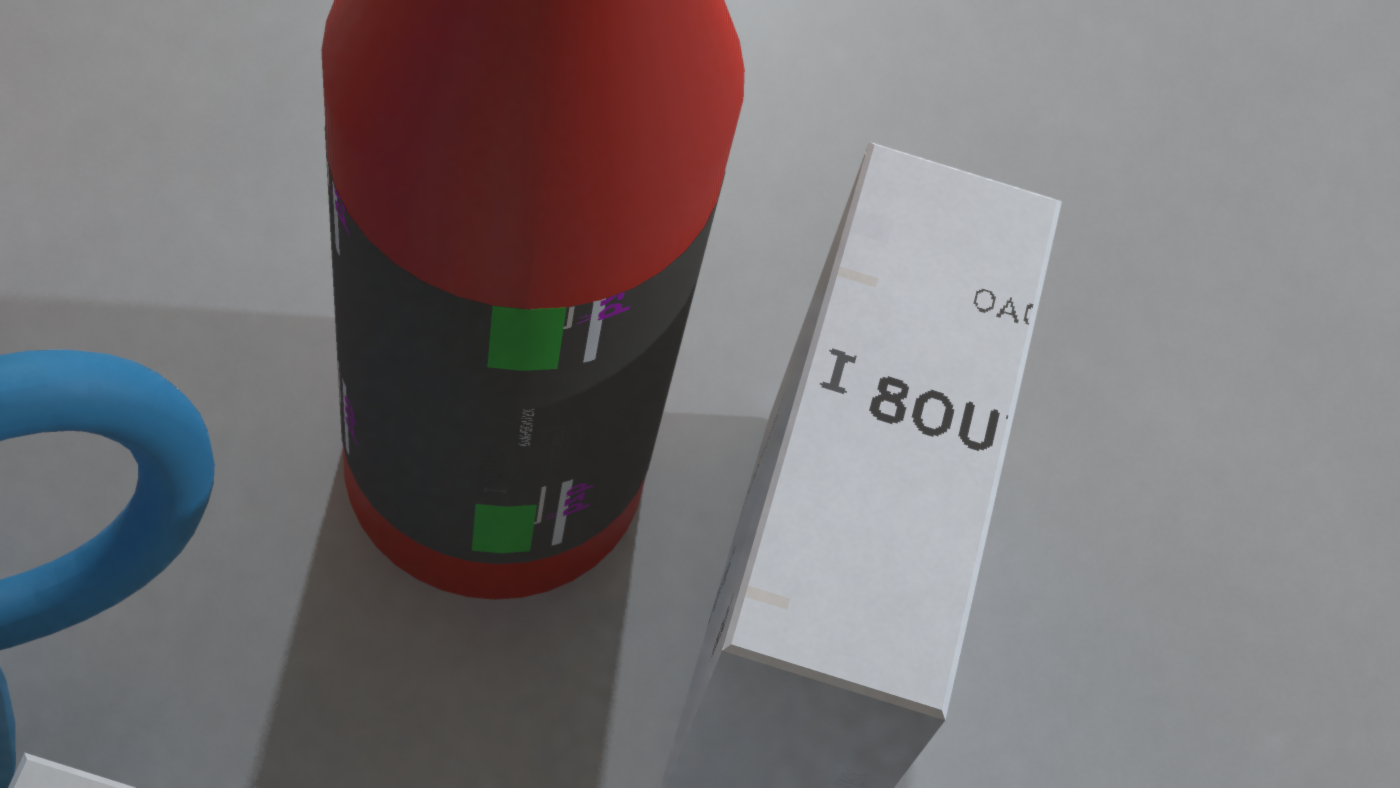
The box at x=871, y=489 sits 24.4 cm from the camera.
Of pixel x=545, y=177 and pixel x=280, y=130, the lower depth value goes to pixel x=545, y=177.
The real-world distance between the box at x=871, y=489 and pixel x=1054, y=391 is approximately 11.6 cm.
